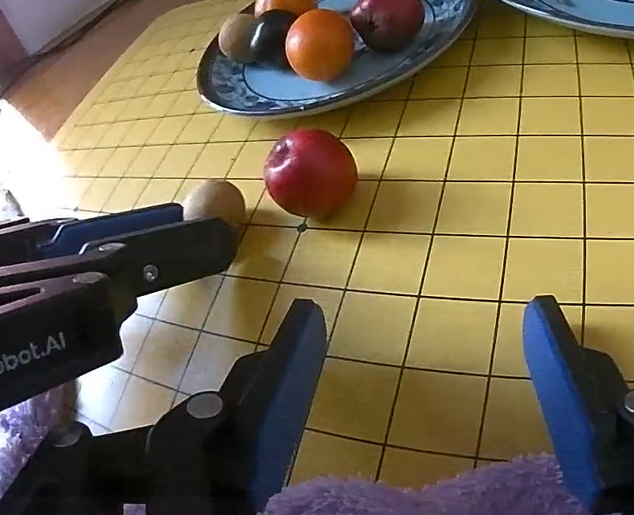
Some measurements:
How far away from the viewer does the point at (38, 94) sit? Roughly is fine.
around 40 cm
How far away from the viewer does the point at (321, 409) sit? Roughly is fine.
around 13 cm
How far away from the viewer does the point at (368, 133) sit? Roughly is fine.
around 19 cm
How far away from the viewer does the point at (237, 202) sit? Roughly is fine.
around 18 cm
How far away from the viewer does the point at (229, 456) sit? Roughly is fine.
around 8 cm
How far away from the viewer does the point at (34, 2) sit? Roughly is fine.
around 48 cm
